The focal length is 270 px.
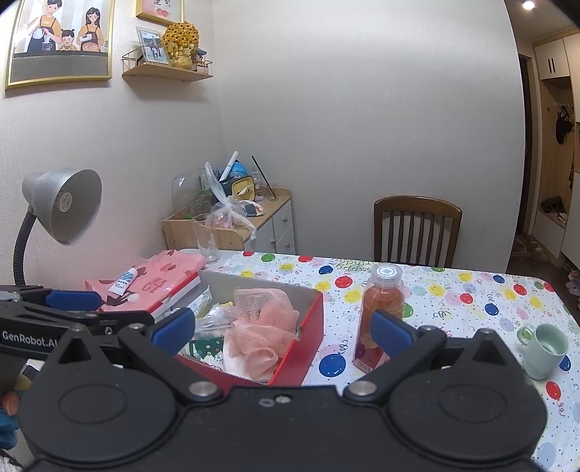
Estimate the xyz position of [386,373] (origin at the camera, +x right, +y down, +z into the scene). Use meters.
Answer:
(0.029, 0.036, 0.067)

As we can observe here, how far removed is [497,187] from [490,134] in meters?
0.270

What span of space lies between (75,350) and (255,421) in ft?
0.231

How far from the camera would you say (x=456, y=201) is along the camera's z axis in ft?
3.693

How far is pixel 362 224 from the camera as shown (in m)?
1.335

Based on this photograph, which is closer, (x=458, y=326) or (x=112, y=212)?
(x=458, y=326)

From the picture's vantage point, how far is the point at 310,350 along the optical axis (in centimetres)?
41.3

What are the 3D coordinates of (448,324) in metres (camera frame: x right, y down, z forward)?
(0.330, 0.155, 0.457)

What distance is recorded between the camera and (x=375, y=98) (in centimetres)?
106.1

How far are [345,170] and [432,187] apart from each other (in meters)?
0.439

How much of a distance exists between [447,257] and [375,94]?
2.779 feet

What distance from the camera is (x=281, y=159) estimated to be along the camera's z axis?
4.339ft

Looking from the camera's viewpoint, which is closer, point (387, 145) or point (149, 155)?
point (149, 155)

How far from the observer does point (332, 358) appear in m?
0.436

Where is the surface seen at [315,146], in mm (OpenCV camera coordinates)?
(151, -486, 1246)

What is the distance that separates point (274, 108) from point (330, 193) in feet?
1.693

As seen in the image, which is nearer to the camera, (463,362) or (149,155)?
(463,362)

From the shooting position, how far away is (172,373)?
6.4 centimetres

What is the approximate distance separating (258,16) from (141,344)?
153.4cm

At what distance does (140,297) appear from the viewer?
0.629 m

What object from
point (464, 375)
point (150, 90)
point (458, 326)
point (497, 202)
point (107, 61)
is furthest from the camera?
point (497, 202)

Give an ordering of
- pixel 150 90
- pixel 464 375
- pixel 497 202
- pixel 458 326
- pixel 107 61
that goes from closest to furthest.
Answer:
1. pixel 464 375
2. pixel 458 326
3. pixel 107 61
4. pixel 150 90
5. pixel 497 202

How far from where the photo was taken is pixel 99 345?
76mm
